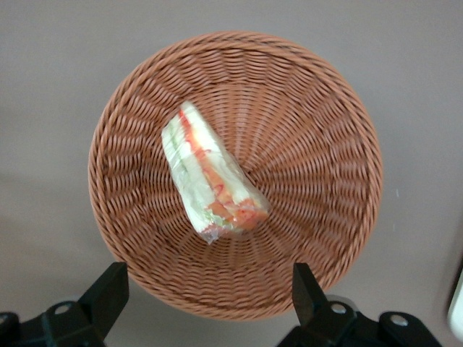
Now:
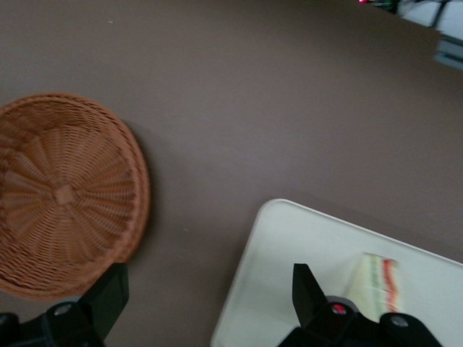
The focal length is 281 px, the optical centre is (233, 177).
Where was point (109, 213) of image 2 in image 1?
[302, 194]
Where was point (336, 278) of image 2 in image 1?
out of view
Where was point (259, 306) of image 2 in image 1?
out of view
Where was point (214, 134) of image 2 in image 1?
[426, 55]
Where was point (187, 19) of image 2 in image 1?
out of view
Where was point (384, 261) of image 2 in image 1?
out of view
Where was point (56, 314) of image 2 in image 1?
on the gripper
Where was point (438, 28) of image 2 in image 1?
out of view
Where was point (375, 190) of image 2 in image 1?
out of view
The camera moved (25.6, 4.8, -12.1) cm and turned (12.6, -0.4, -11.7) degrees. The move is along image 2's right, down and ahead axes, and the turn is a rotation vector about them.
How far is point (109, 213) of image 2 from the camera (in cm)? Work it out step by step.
In image 1: (302, 194)
Lens distortion: small
Corrected for the turn = (302, 194) rotated by (-12.6, 0.4, 11.7) degrees = (296, 272)
Shift in x = 296 - 109 = 187 px
Pixels from centre = 296 - 233 = 63 px
Depth = (focal length * move right - pixels from centre * move ahead) / shift = (281 * 25.6 - 63 * (-12.1)) / 187 = (7193.6 - (-762.3)) / 187 = 7955.9 / 187 = 42.5 cm
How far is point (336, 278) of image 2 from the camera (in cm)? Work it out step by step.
In image 1: out of view, so can't triangulate
Depth by eye ~ 41.3 cm
